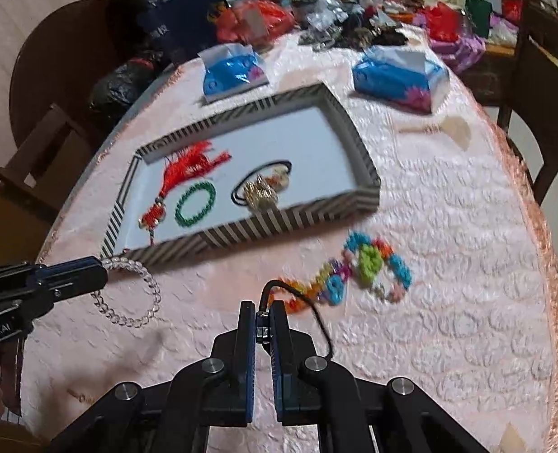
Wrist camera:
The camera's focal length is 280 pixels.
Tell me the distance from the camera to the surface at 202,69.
about 0.695 m

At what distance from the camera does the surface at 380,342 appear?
about 0.196 m

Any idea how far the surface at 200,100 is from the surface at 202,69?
about 0.236 m

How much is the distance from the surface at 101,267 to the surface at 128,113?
about 0.727 m

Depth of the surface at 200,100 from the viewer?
about 0.548 m

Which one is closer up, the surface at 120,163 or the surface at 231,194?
the surface at 231,194

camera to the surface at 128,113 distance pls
about 0.696 m

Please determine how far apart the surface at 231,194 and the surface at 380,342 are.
about 0.234 m

